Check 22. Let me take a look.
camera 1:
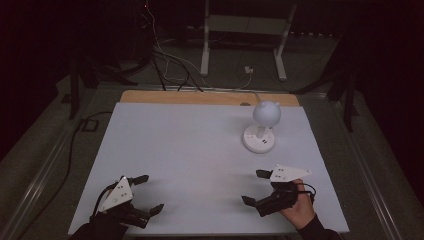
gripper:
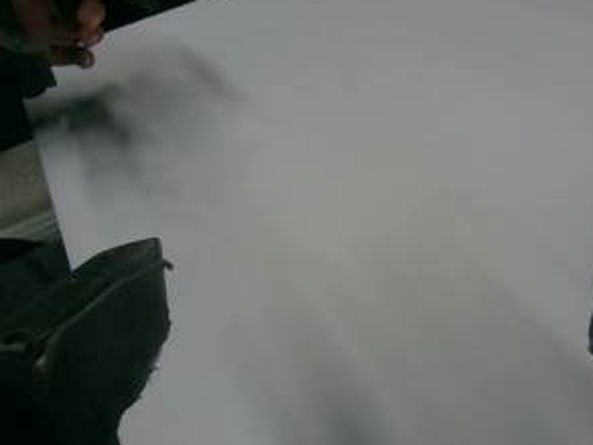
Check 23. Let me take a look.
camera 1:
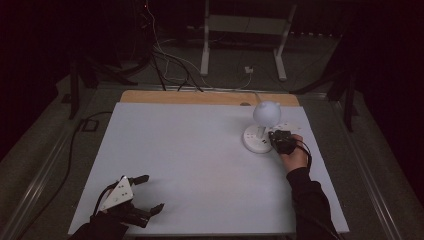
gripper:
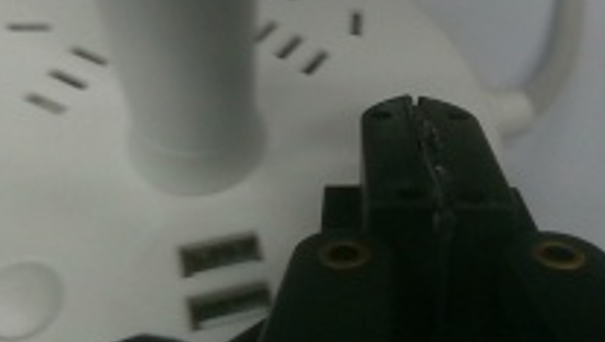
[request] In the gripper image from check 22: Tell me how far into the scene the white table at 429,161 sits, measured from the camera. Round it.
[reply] 27cm
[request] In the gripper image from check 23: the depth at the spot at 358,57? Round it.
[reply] 13cm
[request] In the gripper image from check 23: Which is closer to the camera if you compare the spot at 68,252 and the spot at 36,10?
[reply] the spot at 68,252
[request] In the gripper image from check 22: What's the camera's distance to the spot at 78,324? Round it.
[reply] 6cm
